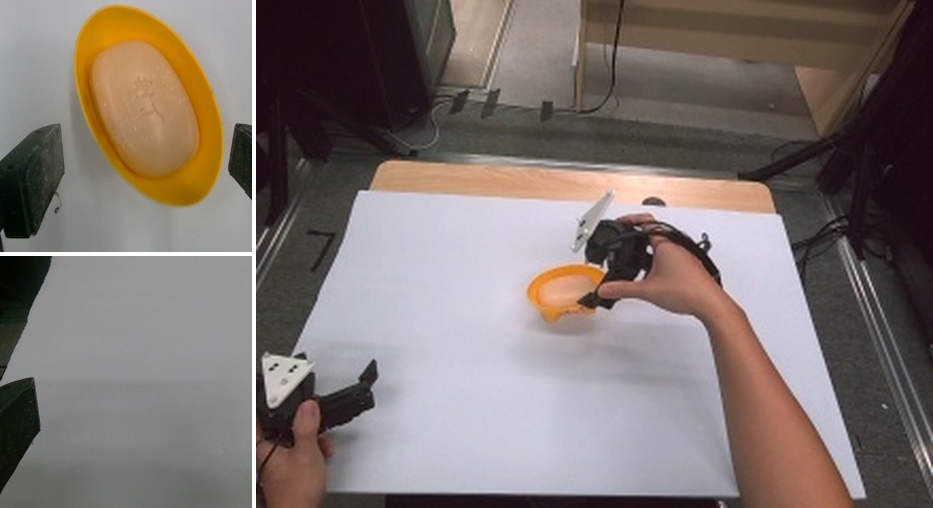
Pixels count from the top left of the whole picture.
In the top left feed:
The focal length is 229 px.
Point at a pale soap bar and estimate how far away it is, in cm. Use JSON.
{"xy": [144, 108], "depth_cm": 15.9}
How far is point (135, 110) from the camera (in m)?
0.159
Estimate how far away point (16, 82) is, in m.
0.187
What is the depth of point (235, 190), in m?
0.182
